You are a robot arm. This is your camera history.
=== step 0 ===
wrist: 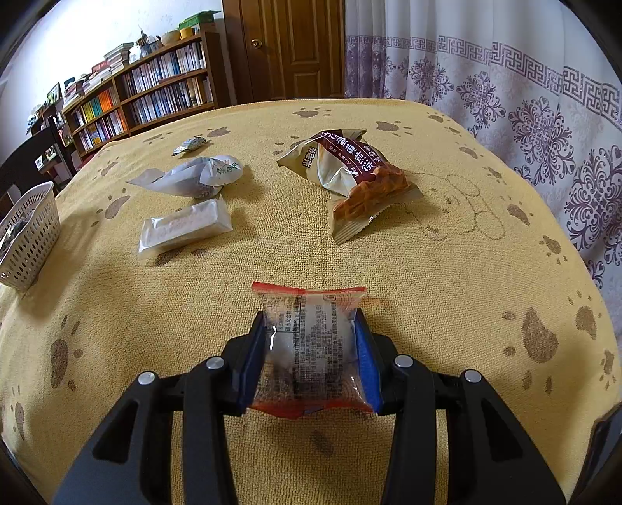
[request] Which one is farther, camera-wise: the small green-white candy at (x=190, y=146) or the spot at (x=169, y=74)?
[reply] spot at (x=169, y=74)
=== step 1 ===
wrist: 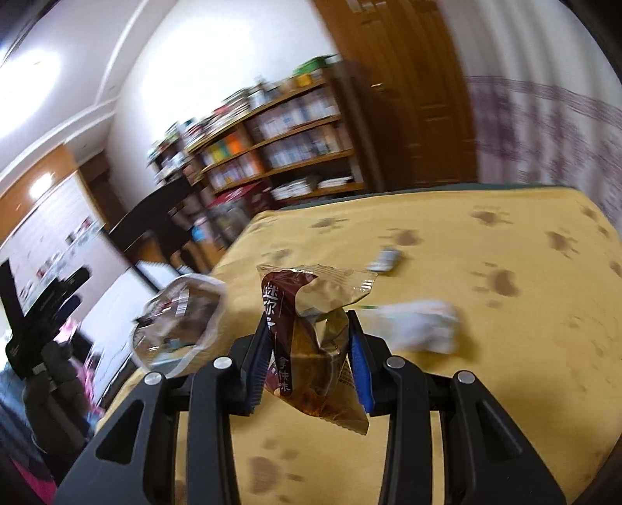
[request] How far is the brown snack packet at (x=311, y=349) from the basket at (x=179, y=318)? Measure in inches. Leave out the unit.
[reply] 10.1
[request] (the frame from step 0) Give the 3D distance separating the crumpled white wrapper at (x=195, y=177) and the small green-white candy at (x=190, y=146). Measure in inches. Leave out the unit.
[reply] 5.5
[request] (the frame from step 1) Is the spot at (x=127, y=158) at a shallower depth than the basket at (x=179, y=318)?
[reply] No.
